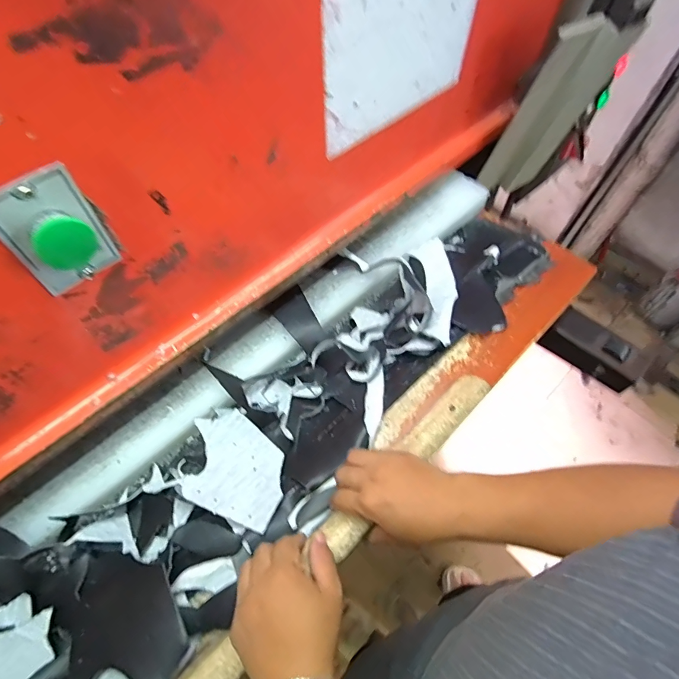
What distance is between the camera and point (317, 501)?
443 mm

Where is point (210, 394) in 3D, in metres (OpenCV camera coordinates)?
(-0.156, 0.067, 0.495)

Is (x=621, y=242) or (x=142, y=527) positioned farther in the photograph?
(x=621, y=242)

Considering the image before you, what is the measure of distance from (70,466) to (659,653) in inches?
20.00

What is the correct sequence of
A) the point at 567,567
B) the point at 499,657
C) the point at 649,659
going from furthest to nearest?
the point at 567,567 > the point at 499,657 > the point at 649,659

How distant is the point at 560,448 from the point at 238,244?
154.3 centimetres

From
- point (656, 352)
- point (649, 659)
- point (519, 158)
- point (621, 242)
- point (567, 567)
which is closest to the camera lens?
point (649, 659)

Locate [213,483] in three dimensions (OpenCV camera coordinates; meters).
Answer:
(-0.138, 0.158, 0.445)

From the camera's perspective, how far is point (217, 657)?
0.35 m

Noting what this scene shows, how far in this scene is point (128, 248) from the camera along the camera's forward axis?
359mm

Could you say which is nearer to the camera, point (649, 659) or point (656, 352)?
point (649, 659)

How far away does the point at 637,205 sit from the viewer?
1.70 m

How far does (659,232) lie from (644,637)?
80.80 inches

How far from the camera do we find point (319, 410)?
51.1 cm

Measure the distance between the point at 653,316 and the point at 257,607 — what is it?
6.792ft

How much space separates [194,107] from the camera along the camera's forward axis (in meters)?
0.32

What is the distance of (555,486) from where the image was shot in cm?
35.1

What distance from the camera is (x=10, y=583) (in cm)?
38.9

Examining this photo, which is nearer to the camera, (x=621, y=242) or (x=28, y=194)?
(x=28, y=194)

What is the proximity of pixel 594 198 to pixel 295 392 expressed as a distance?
180.2cm

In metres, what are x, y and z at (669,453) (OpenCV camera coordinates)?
(1.292, 0.449, 1.560)

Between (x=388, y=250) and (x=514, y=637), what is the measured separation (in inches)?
19.56

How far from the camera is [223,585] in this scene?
15.28 inches
